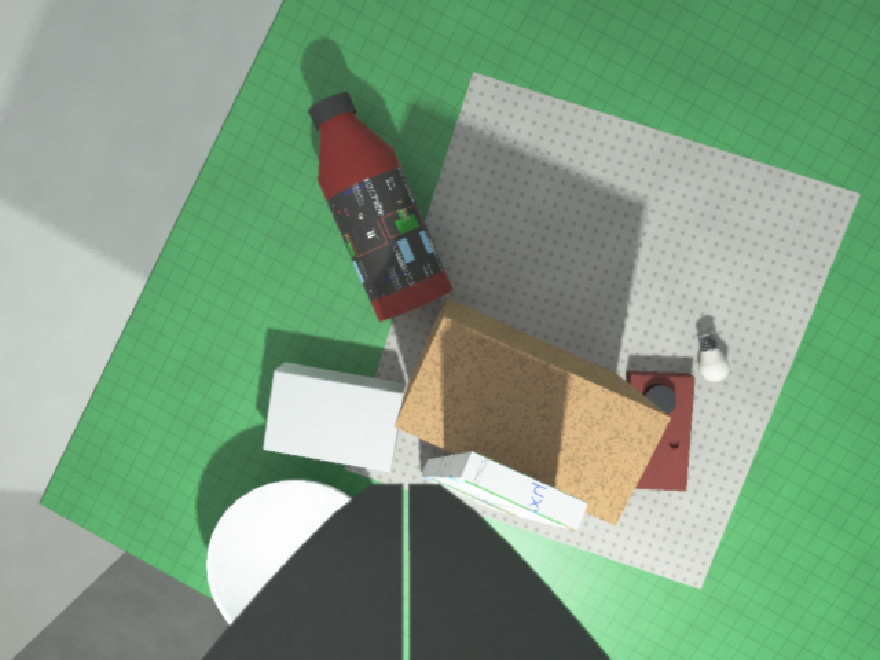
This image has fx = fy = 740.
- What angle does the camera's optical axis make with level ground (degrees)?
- 83 deg.
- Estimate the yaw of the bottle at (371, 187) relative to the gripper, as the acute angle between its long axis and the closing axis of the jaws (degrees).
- 67 deg.
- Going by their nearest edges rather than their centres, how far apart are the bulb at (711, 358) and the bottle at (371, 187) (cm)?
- 17.4cm.
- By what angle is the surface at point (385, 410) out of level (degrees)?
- 0 deg.
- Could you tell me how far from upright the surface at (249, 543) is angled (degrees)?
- 44 deg.
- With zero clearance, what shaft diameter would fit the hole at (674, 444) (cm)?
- 0.7cm.
